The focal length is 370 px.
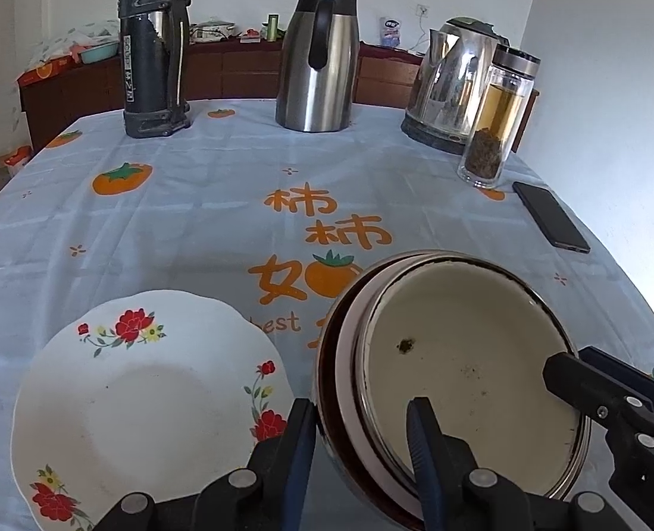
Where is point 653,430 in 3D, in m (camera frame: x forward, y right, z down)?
(0.071, 0.103, 0.048)

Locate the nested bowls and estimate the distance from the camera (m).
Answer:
(468, 374), 0.162 m

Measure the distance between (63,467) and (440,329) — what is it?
0.733ft

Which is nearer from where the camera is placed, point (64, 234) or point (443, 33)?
point (64, 234)

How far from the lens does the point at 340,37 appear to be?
48.4cm

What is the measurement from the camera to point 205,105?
0.680 meters

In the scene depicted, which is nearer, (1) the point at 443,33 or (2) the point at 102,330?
(2) the point at 102,330

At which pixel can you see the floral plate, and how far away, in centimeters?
[147,410], 19.4 centimeters

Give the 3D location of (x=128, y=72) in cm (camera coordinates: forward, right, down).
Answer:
(47.5, -32.7, -32.5)

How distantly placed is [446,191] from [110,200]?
434 mm

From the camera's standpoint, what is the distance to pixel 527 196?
493mm

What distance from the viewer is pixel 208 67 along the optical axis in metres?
1.907

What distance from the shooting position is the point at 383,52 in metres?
2.081

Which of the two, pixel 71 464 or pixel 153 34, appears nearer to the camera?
pixel 71 464

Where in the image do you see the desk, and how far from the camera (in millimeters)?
(177, 226), 359 millimeters

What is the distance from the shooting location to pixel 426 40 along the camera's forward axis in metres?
2.177

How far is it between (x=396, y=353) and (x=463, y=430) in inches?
1.93

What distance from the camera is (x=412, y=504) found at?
0.091m

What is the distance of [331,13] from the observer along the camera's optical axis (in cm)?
43.0
